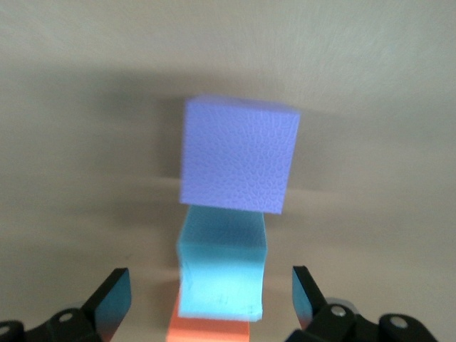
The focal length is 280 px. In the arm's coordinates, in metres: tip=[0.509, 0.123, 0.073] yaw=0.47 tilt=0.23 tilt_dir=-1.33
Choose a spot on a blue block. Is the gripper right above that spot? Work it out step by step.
Blue block: at (221, 268)
Where the gripper would land: (213, 259)
Error right in the picture ≈ 0.005 m
Error up in the picture ≈ -0.006 m
Picture right, in the arm's axes = (cos(yaw), sin(yaw)) = (cos(0.47), sin(0.47)) = (0.892, 0.453)
Picture up, in the arm's axes = (-sin(yaw), cos(yaw)) = (-0.453, 0.892)
Move = error right · picture right + error up · picture up = 0.005 · (0.892, 0.453) + (-0.006) · (-0.453, 0.892) = (0.007, -0.003) m
New position = tip + move = (0.509, 0.123) + (0.007, -0.003) = (0.516, 0.120) m
Distance to move = √(0.007² + (-0.003)²) = 0.008 m
Lined up (within 0.02 m)? 0.008 < 0.02, so yes
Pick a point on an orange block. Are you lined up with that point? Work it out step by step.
Orange block: at (211, 329)
Where the gripper would land: (213, 259)
Error right in the picture ≈ -0.005 m
Error up in the picture ≈ -0.074 m
Picture right, in the arm's axes = (cos(yaw), sin(yaw)) = (cos(0.47), sin(0.47)) = (0.892, 0.453)
Picture up, in the arm's axes = (-sin(yaw), cos(yaw)) = (-0.453, 0.892)
Move = error right · picture right + error up · picture up = -0.005 · (0.892, 0.453) + (-0.074) · (-0.453, 0.892) = (0.029, -0.068) m
New position = tip + move = (0.509, 0.123) + (0.029, -0.068) = (0.538, 0.055) m
Distance to move = √(0.029² + (-0.068)²) = 0.074 m
Lined up (within 0.02 m)? 0.074 ≥ 0.02, so no
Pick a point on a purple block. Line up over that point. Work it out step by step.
Purple block: at (239, 157)
Where the gripper would land: (213, 259)
Error right in the picture ≈ 0.017 m
Error up in the picture ≈ 0.068 m
Picture right, in the arm's axes = (cos(yaw), sin(yaw)) = (cos(0.47), sin(0.47)) = (0.892, 0.453)
Picture up, in the arm's axes = (-sin(yaw), cos(yaw)) = (-0.453, 0.892)
Move = error right · picture right + error up · picture up = 0.017 · (0.892, 0.453) + 0.068 · (-0.453, 0.892) = (-0.016, 0.068) m
New position = tip + move = (0.509, 0.123) + (-0.016, 0.068) = (0.493, 0.191) m
Distance to move = √((-0.016)² + 0.068²) = 0.070 m
Lined up already (within 0.02 m)? 0.070 ≥ 0.02, so no
